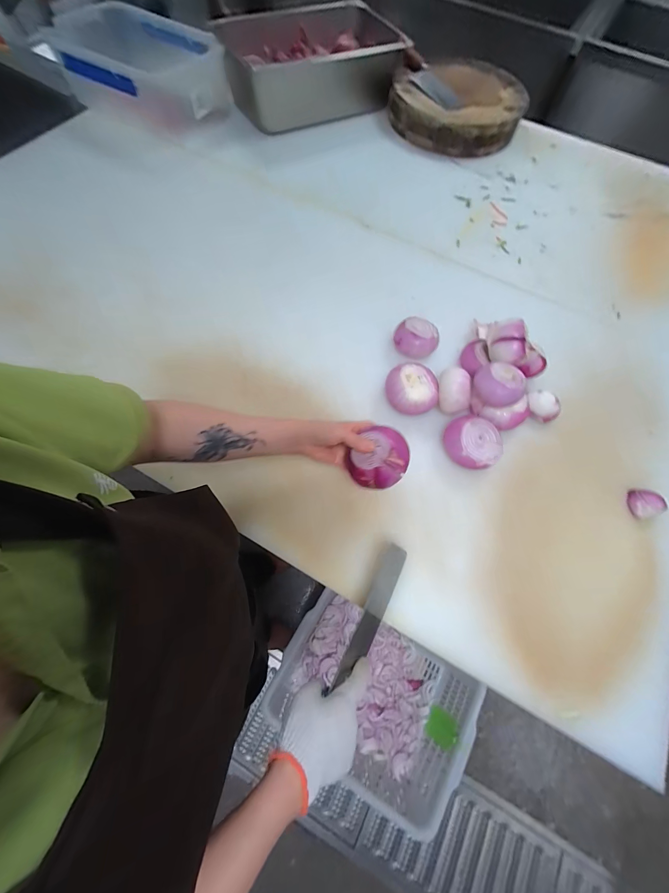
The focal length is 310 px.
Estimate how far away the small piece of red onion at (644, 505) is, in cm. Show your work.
Edge pixels: (627, 506), (668, 506)
Real size ≈ 7.2 cm
Apparent size = 668 − 627 = 41 px
Depth = focal length × real size / apparent size = 310 × 7.2 / 41 = 54.4 cm
